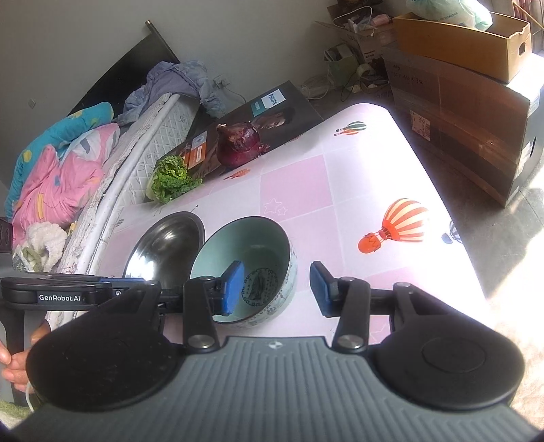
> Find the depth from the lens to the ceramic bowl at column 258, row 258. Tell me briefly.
Depth: 10.1 inches.
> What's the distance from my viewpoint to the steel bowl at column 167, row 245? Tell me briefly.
14.3 inches or so.
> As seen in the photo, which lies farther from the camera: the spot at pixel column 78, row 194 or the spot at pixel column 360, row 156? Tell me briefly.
The spot at pixel column 78, row 194 is deeper.
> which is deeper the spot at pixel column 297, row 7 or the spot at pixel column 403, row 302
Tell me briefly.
It would be the spot at pixel column 297, row 7.
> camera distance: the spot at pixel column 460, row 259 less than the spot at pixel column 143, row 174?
yes
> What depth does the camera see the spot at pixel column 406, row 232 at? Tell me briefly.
Approximately 9.2 inches.
